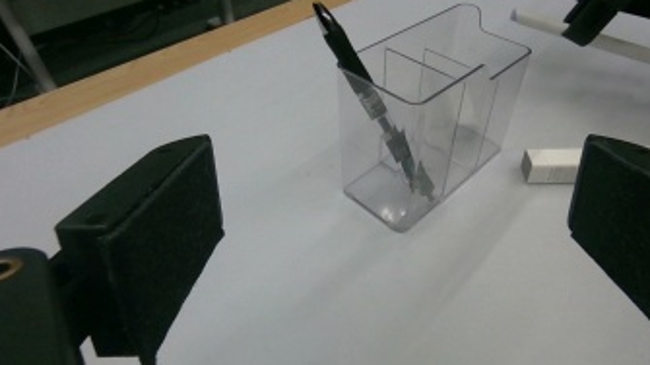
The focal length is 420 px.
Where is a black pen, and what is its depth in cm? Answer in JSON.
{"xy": [334, 33], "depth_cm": 22.5}
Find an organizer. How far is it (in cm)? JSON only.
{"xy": [437, 72], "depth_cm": 24.4}
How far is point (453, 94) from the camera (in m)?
0.226
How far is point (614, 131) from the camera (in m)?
0.358
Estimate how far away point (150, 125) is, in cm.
36.4
